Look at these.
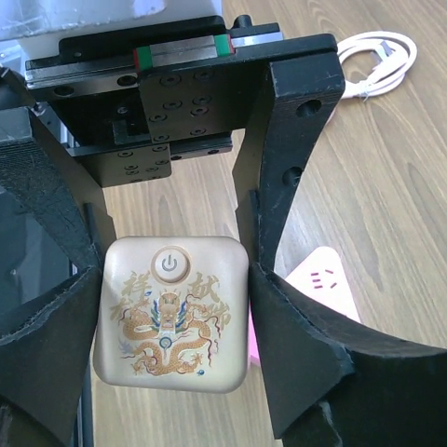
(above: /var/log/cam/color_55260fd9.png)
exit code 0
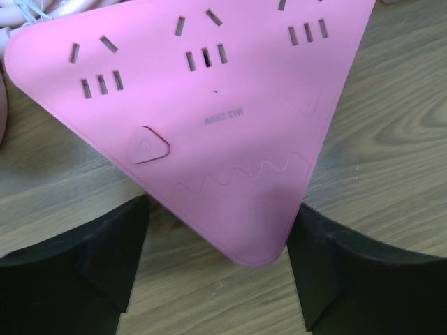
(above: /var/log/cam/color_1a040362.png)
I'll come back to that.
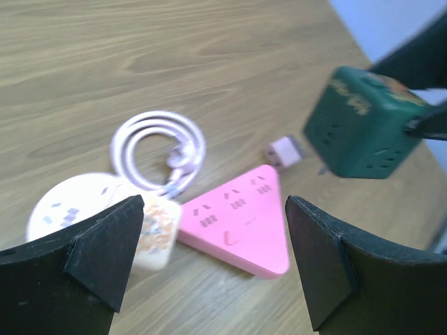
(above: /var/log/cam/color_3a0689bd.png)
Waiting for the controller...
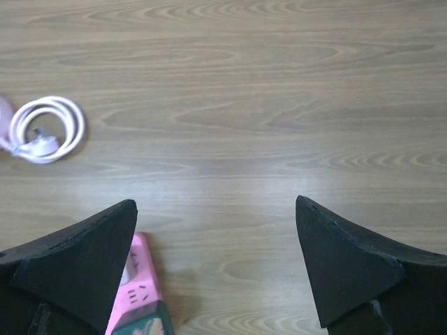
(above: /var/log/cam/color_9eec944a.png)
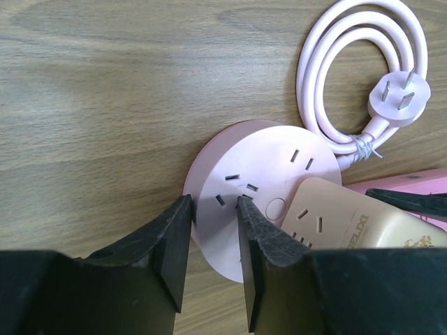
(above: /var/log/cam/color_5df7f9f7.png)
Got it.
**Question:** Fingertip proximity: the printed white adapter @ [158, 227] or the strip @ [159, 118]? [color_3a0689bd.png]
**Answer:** The printed white adapter.

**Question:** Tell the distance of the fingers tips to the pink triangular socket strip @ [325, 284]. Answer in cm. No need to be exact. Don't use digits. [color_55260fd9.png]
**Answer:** Twenty-four centimetres.

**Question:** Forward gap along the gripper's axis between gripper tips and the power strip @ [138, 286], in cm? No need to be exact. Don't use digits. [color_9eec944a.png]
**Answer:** Three centimetres.

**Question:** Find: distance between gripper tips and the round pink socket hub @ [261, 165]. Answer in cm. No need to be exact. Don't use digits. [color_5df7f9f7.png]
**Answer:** Three centimetres.

